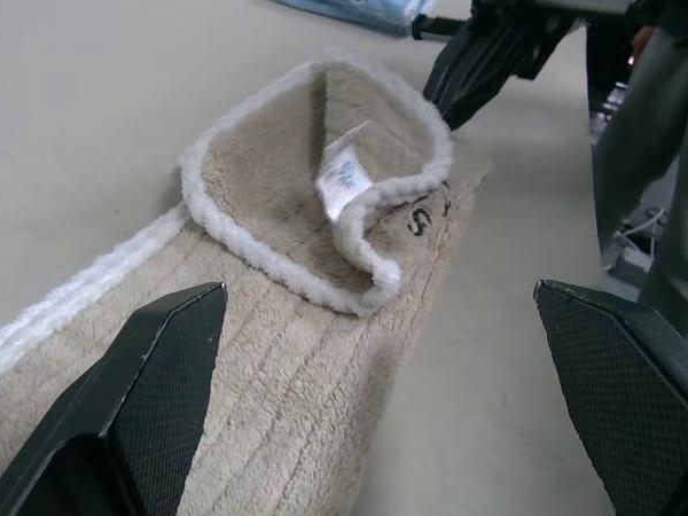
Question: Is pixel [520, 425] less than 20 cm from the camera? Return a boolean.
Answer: true

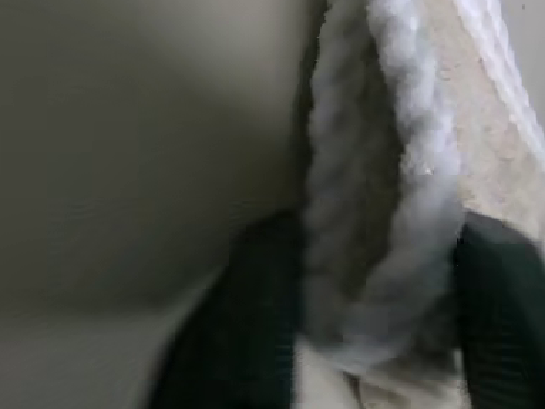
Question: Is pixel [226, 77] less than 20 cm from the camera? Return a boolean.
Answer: true

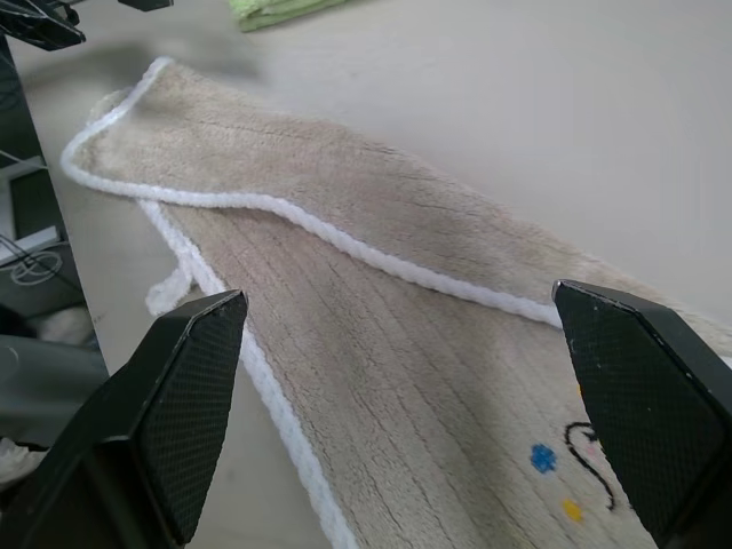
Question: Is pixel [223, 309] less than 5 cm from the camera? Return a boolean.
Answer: false

